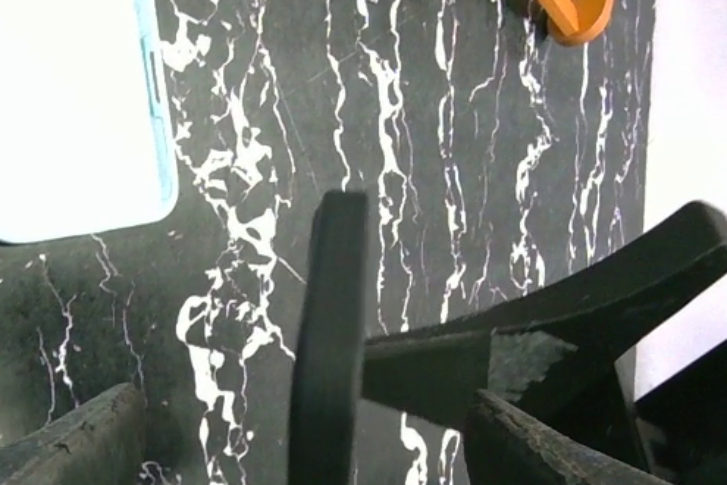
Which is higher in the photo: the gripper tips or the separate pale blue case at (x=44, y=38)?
the separate pale blue case at (x=44, y=38)

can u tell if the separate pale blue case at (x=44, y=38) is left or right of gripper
left

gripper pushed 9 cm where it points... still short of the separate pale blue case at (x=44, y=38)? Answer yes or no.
yes

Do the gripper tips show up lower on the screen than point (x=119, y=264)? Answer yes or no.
yes

